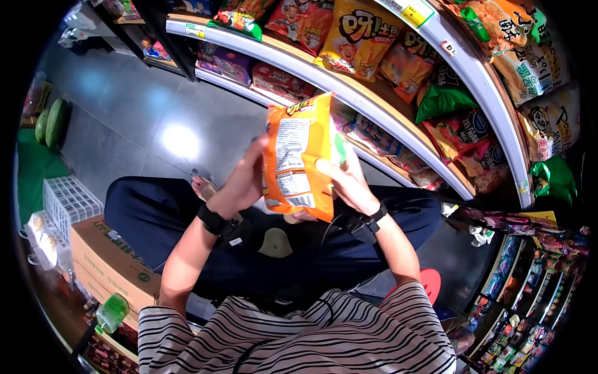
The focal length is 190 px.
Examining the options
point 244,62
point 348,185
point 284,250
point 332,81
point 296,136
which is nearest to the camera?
point 296,136

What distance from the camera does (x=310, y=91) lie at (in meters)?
0.542

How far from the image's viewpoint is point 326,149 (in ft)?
0.908

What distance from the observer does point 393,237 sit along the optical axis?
0.343m

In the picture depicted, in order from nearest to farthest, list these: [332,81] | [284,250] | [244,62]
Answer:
[332,81] < [244,62] < [284,250]

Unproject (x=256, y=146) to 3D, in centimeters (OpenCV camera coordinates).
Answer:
(-7.1, -5.2, 26.0)

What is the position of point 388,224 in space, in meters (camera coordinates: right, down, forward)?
(0.158, 0.079, 0.341)

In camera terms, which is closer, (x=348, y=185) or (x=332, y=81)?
(x=348, y=185)

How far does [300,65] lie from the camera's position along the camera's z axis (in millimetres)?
354

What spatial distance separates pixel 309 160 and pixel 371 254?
312mm

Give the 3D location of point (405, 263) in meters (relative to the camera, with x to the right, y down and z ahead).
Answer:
(0.221, 0.178, 0.362)

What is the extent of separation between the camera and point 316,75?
0.366m

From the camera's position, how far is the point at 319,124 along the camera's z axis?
0.248 meters

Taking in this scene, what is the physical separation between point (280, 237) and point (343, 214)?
33.6 cm

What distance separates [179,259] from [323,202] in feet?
0.910

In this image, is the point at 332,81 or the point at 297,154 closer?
the point at 297,154

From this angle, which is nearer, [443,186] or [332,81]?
[332,81]

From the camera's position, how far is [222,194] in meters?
0.285

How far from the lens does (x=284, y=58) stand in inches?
13.70

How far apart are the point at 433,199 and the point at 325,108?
363 mm

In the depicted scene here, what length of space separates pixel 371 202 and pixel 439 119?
0.987 feet

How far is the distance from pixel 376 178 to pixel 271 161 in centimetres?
78.4

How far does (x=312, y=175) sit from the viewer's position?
0.850 feet
